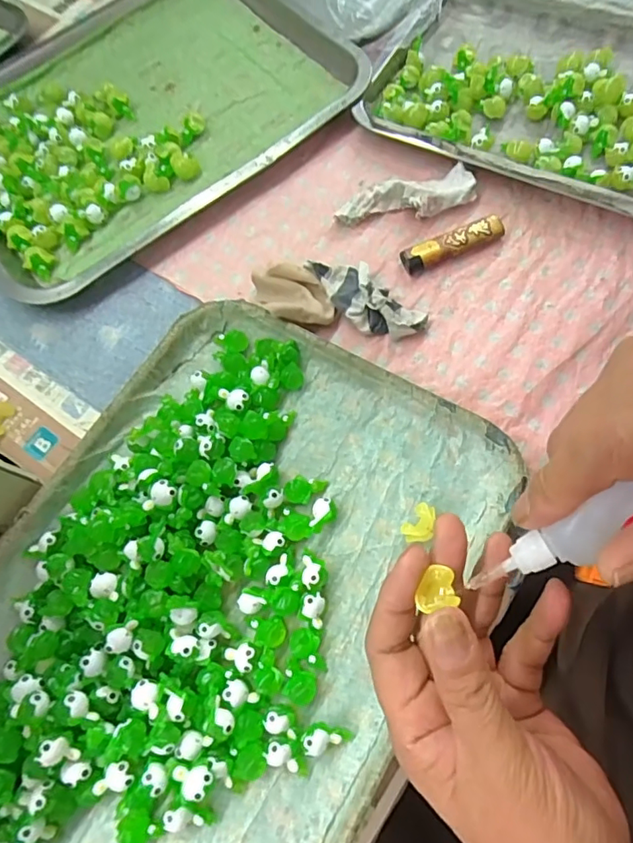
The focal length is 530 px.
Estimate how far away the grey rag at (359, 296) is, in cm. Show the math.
Endpoints: (317, 261), (410, 336)
Physical size ≈ 8.7 cm
Apparent size = √((410 - 317)² + (336 - 261)²) = 119 px
Distance from the camera = focal length · physical size / apparent size = 530 · 8.7 / 119 = 38.7 cm
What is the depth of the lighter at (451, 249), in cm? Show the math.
Endpoints: (402, 265), (503, 224)
Physical size ≈ 8.2 cm
Apparent size = √((503 - 402)² + (265 - 224)²) = 109 px
Distance from the camera = focal length · physical size / apparent size = 530 · 8.2 / 109 = 39.9 cm
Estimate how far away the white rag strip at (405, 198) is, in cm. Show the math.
Endpoints: (334, 216), (476, 182)
Physical size ≈ 11.5 cm
Apparent size = √((476 - 334)² + (216 - 182)²) = 146 px
Distance from the camera = focal length · physical size / apparent size = 530 · 11.5 / 146 = 41.7 cm
